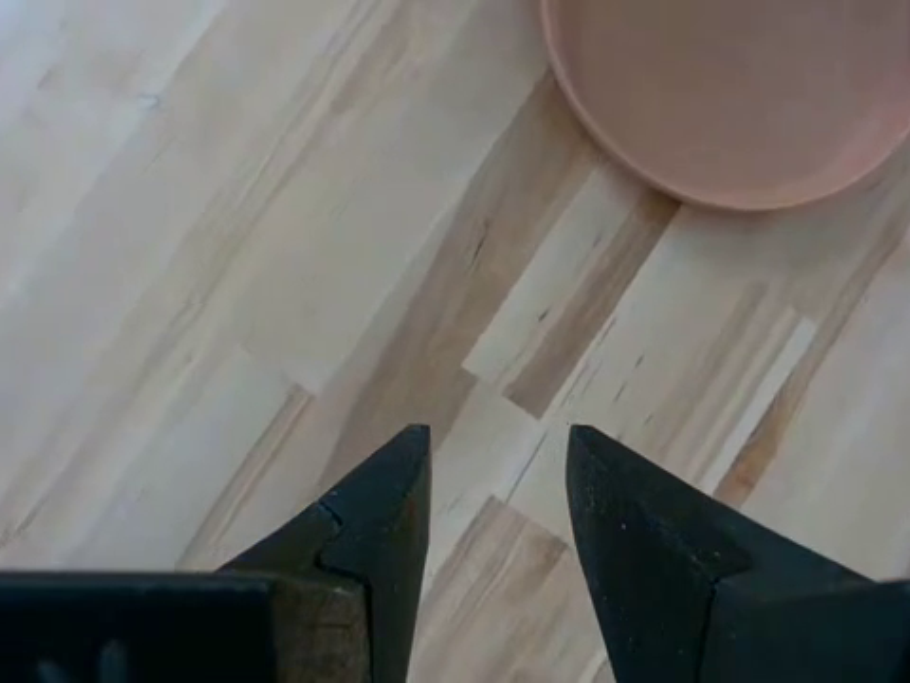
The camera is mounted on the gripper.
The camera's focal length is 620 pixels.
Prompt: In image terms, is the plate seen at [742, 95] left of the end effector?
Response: no

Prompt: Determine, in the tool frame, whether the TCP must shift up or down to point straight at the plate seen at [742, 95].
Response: up

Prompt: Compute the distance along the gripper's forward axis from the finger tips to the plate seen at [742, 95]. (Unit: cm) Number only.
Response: 21.9

